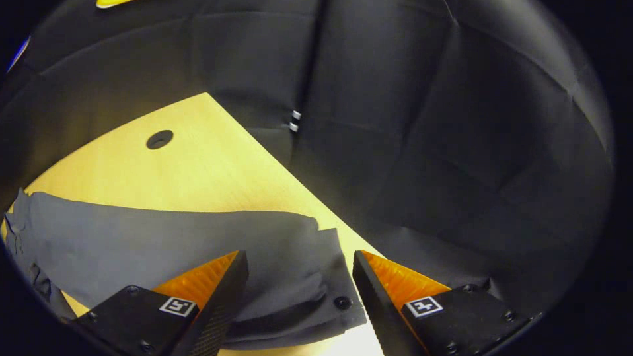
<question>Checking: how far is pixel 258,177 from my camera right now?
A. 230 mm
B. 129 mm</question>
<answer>A</answer>
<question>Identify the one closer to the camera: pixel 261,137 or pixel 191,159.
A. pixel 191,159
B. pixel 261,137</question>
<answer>A</answer>
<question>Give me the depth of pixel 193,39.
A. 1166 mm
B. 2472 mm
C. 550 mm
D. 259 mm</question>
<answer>D</answer>
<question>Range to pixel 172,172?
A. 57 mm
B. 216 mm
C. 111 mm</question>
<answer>B</answer>
